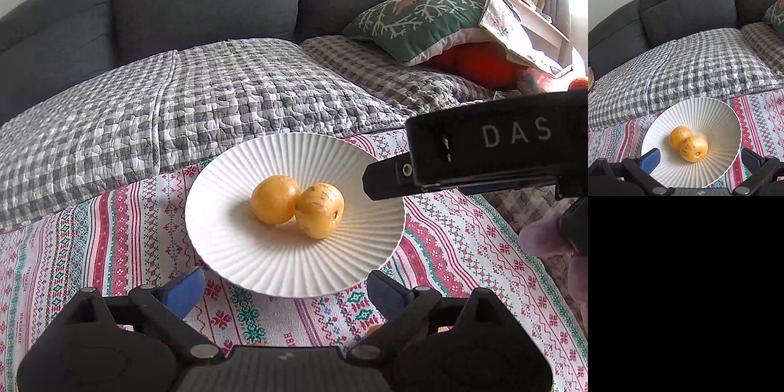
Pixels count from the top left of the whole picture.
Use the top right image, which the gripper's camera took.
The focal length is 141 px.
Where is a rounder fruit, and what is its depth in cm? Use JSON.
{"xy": [679, 135], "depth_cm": 27.2}
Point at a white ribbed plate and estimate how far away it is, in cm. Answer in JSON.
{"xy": [720, 116], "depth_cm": 28.9}
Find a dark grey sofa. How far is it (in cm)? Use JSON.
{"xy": [682, 13], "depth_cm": 61.5}
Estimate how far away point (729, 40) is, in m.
0.506
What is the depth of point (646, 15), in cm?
65.9
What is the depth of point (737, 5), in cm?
56.4
